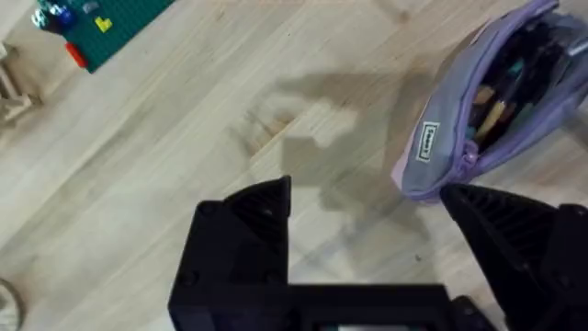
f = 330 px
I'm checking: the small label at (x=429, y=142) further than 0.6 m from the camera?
no
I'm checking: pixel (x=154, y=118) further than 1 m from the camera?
no
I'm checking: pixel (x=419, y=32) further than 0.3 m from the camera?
yes
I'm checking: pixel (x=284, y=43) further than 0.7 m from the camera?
no
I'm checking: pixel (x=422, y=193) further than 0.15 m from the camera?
yes
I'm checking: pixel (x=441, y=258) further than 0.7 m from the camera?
no
